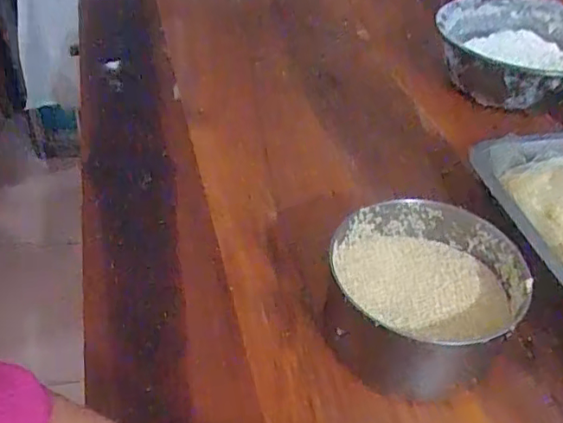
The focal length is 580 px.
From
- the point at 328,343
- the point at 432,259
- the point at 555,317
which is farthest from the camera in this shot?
the point at 432,259

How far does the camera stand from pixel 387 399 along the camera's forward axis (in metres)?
0.42

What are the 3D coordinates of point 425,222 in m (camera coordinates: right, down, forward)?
(0.119, 0.009, 0.483)

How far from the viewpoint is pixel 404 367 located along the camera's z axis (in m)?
0.41

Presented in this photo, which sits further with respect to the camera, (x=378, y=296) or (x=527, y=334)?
(x=378, y=296)

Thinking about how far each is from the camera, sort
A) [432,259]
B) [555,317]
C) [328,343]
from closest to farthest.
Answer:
[555,317]
[328,343]
[432,259]

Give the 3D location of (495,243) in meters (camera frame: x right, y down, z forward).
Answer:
(0.166, 0.025, 0.459)

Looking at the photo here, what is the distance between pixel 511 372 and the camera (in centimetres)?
39.6

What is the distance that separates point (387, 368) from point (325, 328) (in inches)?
2.01

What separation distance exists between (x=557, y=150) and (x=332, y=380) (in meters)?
0.33

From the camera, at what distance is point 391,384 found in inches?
16.44

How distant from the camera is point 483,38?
80.9 centimetres

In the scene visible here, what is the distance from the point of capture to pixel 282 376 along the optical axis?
431mm

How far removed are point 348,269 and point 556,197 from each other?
220 mm

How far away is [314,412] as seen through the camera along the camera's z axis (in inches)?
16.80

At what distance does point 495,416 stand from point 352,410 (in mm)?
96

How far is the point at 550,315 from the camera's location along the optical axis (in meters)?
0.39

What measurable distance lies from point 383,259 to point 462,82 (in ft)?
1.05

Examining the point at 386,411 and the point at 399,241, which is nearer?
the point at 386,411

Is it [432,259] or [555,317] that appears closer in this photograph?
[555,317]

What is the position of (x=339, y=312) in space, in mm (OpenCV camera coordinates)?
(42, 73, 419)

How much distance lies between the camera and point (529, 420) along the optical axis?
0.39 metres

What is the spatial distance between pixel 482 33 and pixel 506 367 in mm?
556
